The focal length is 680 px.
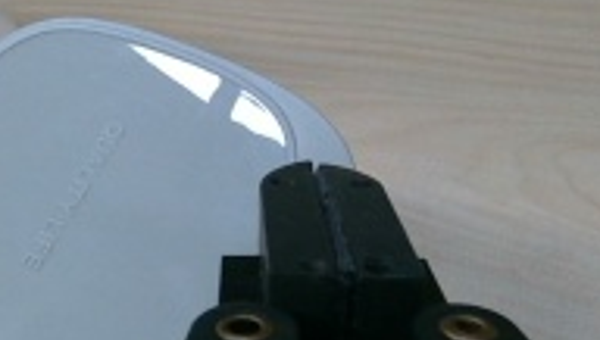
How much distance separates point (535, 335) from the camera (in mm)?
210

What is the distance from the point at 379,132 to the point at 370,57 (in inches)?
1.65

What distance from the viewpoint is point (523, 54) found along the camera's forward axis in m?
0.27

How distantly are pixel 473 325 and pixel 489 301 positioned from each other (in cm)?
15.4

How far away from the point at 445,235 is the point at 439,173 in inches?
1.03

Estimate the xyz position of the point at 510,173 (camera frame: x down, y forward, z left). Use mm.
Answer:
(1, 244, -74)

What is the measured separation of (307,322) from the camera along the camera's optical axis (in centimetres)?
8.1

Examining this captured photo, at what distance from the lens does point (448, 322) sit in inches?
2.94

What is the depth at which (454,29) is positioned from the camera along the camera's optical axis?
0.956ft

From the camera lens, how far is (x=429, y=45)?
0.29 metres

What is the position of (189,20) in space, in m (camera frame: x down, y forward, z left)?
(-0.077, 0.349, 0.058)

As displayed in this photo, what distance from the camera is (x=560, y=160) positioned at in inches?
9.51

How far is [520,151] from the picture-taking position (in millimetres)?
248

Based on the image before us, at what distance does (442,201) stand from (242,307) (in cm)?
18.0

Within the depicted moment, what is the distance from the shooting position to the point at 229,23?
338 millimetres

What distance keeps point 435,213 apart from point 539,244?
0.04 meters

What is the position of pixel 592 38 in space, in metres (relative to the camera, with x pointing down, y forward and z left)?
(-0.050, 0.267, -0.111)
